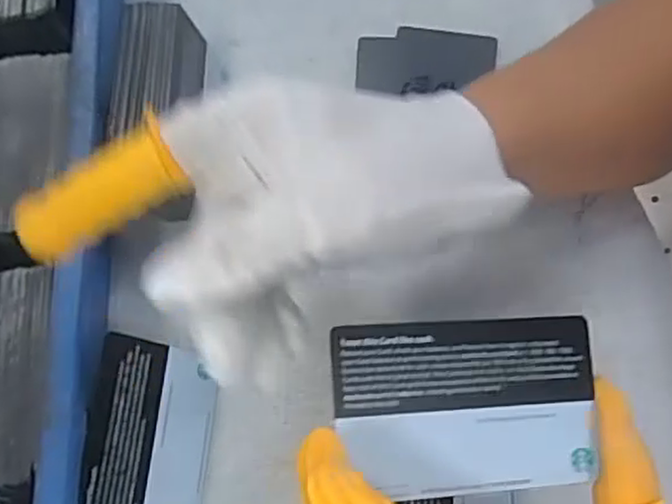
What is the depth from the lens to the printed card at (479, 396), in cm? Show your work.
Opposite edges: (333, 408), (592, 408)
Physical size across the view ≈ 8.1 cm
Size in pixels = 592 − 333 = 259 px
Focal length ≈ 690 px
Depth = focal length × physical size ÷ size in pixels = 690 × 8.1 ÷ 259 = 21.6 cm
